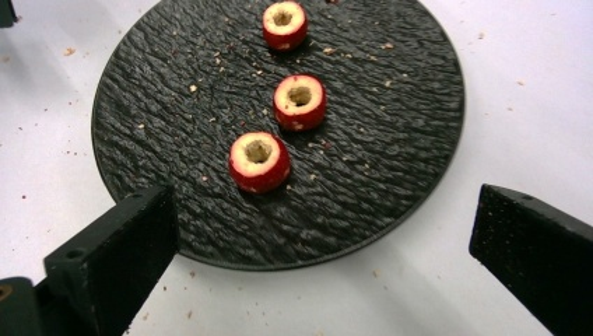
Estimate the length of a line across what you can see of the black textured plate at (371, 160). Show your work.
Actual size ~ 19.5 cm
Opposite edges: (93, 135), (459, 135)
Size in the image = 459 - 93 = 366 px
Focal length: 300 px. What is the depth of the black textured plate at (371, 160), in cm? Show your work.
Depth = focal length * actual size / size in the image = 300 * 19.5 / 366 = 16.0 cm
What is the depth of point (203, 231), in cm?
14.5
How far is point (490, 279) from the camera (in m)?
0.144
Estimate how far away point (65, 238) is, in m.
0.169
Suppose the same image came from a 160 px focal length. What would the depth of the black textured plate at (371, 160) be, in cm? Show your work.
Depth = focal length * actual size / size in the image = 160 * 19.5 / 366 = 8.5 cm
